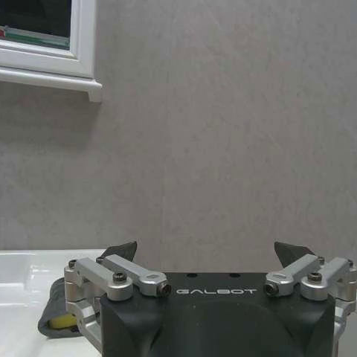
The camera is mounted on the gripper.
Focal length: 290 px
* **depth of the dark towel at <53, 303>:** 47.6 centimeters
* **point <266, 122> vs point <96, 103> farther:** point <266, 122>
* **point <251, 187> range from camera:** 83.8 centimeters
